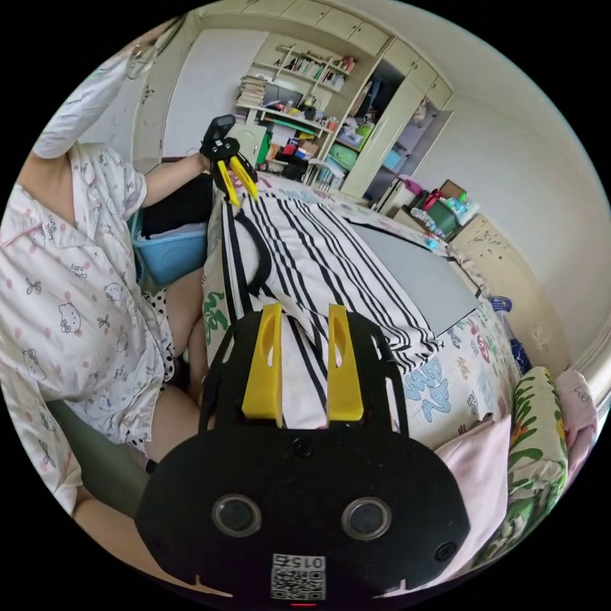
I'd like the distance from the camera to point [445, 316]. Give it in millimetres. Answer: 452mm
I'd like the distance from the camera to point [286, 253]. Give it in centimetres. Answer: 33cm
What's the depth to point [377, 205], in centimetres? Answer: 210cm
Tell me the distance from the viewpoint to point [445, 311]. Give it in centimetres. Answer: 47cm
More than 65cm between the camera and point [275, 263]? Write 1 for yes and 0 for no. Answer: 0
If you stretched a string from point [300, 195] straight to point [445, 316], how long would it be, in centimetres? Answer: 63cm
